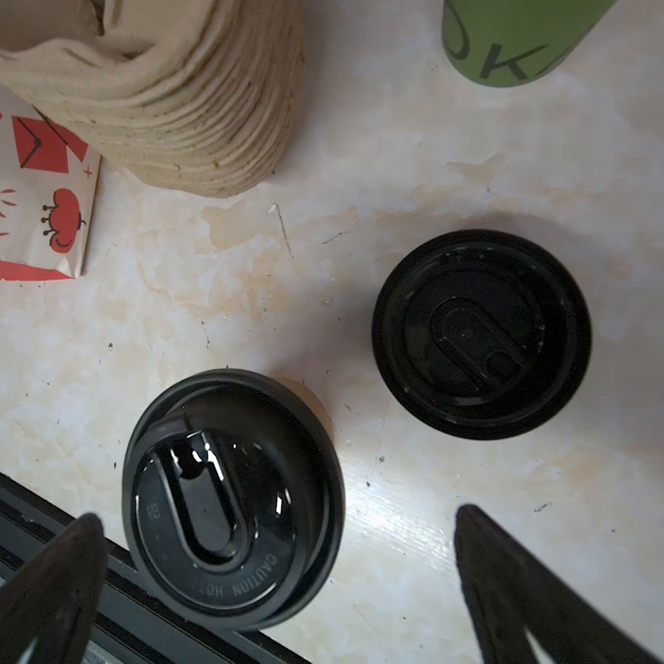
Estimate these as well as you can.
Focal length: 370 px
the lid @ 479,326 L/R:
right
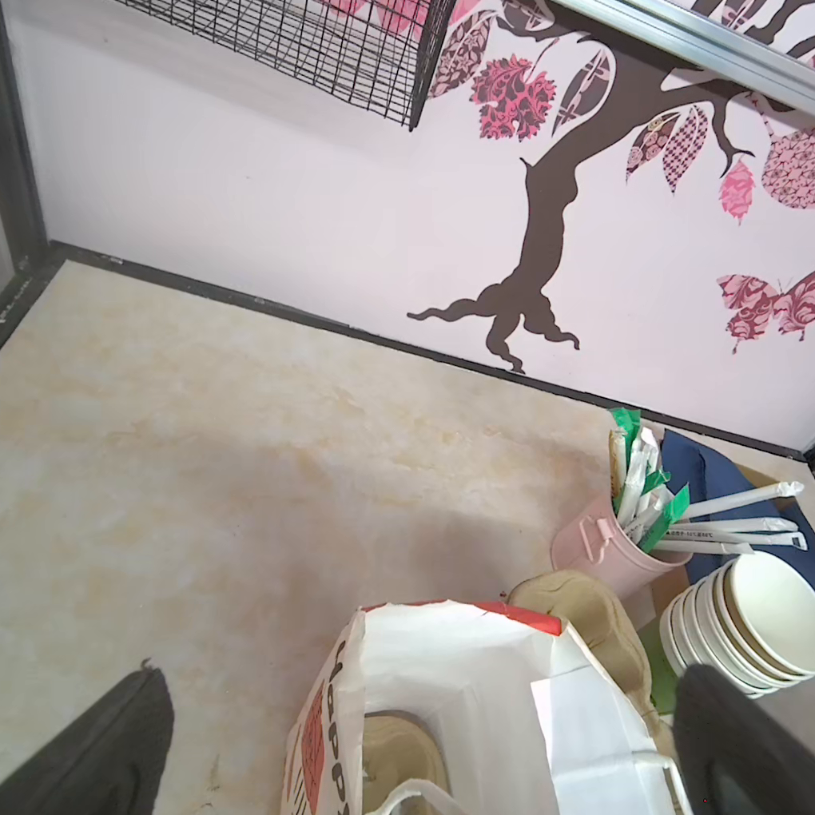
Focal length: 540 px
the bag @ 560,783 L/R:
right
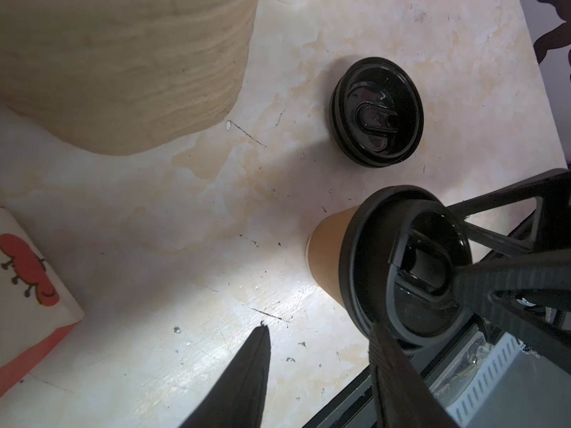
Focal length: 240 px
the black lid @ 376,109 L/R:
right
